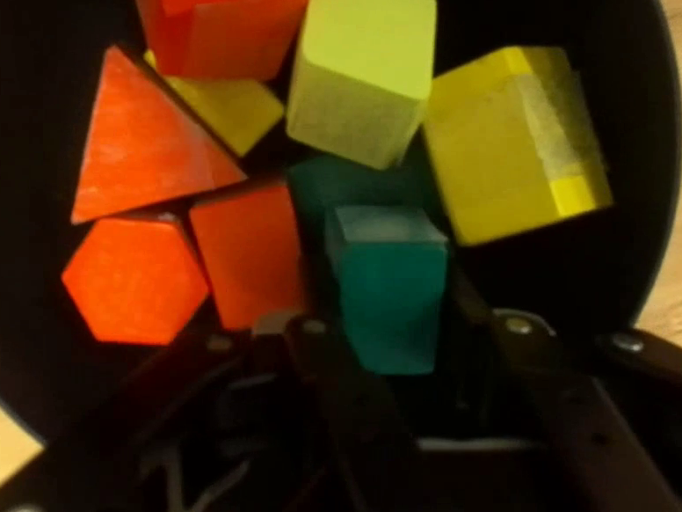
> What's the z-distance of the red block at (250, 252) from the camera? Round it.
7 in
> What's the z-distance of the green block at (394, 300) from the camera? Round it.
6 in
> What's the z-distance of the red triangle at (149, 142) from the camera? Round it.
6 in
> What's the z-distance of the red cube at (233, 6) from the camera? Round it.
5 in
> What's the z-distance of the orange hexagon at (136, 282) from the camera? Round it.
7 in
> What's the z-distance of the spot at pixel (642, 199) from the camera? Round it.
6 in
